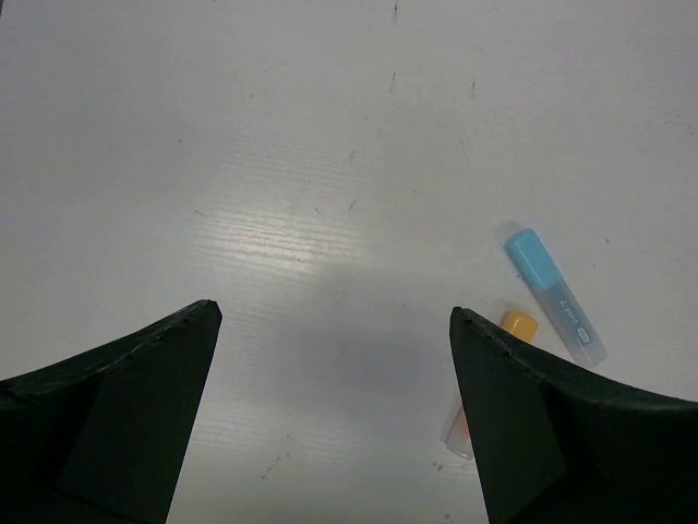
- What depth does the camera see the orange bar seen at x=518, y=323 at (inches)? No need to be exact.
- 13 in
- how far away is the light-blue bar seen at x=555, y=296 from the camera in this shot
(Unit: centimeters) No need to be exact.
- 32 cm
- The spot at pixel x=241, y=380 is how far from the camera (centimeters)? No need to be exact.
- 33 cm
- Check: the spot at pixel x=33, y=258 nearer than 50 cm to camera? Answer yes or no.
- yes
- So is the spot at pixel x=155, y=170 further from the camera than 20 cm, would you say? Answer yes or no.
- yes
